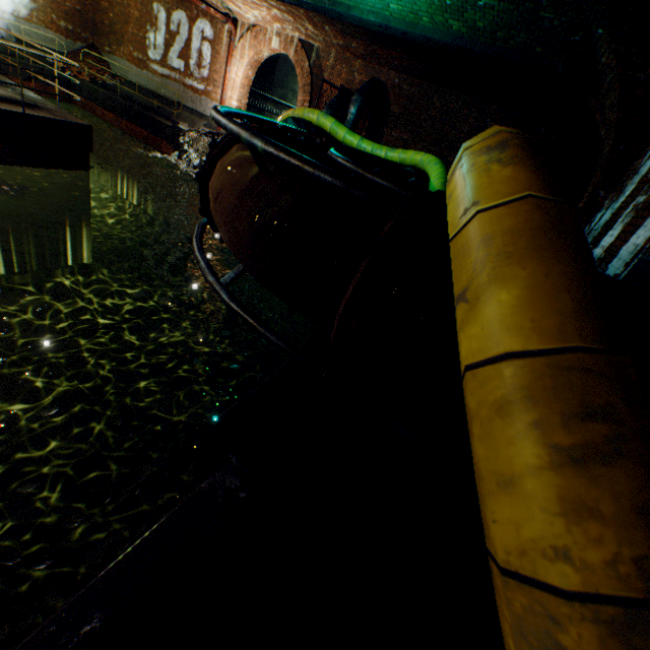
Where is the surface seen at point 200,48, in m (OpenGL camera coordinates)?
(-5.56, 12.37, -14.53)

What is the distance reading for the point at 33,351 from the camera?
28.2 ft

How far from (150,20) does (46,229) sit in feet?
42.6

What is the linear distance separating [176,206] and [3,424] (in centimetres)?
1111

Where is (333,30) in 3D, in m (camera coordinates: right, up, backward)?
(0.28, 9.49, -10.48)

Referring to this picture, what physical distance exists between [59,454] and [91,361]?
114 inches

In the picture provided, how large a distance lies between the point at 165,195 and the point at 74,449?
12.2 meters

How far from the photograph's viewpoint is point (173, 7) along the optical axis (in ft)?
47.9

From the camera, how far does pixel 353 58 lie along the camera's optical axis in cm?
1162

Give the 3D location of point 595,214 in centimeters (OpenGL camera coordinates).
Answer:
(486, 198, -583)

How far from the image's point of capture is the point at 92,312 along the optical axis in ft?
33.8

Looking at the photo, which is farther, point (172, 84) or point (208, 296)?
point (172, 84)

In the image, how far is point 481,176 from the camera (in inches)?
45.8

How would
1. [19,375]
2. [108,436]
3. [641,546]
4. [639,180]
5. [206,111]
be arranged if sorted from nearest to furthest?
[641,546]
[639,180]
[108,436]
[19,375]
[206,111]

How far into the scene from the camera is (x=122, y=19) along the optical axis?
1619 cm

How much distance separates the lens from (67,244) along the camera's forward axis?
1022cm

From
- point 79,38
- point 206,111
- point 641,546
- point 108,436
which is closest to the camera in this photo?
point 641,546

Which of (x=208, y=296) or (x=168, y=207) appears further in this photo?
(x=168, y=207)

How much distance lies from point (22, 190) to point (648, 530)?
12.4 metres

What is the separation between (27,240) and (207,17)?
40.0 ft

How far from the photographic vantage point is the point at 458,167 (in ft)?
4.58

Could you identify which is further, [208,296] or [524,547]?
[208,296]

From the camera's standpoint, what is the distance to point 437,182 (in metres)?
6.21
